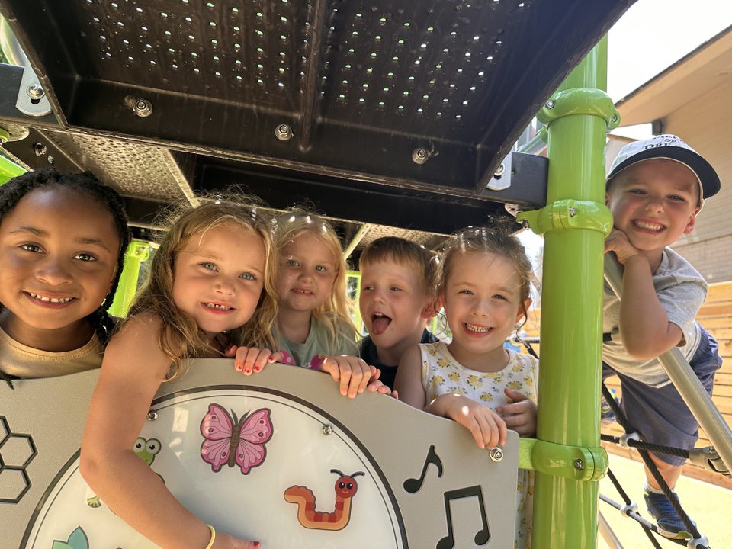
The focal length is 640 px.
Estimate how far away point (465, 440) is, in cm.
93.4
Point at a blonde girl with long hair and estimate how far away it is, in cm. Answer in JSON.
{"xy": [316, 303], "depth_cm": 129.3}
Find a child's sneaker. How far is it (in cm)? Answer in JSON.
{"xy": [666, 516], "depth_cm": 164.1}
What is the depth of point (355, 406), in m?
0.917
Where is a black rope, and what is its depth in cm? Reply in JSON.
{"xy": [653, 467], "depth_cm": 137.4}
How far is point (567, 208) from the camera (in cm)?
100.5
